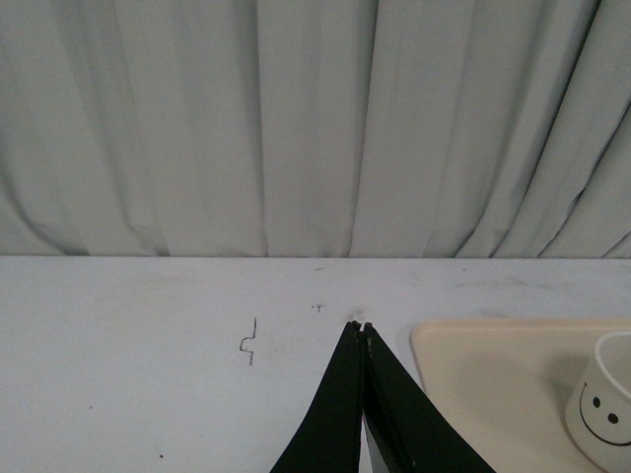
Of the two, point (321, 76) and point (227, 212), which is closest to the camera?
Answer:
point (321, 76)
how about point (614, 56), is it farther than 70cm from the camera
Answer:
no
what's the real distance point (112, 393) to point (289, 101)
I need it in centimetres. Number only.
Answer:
35
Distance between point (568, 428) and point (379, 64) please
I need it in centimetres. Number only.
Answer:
39
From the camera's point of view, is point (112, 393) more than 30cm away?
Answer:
yes
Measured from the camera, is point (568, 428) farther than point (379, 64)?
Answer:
no
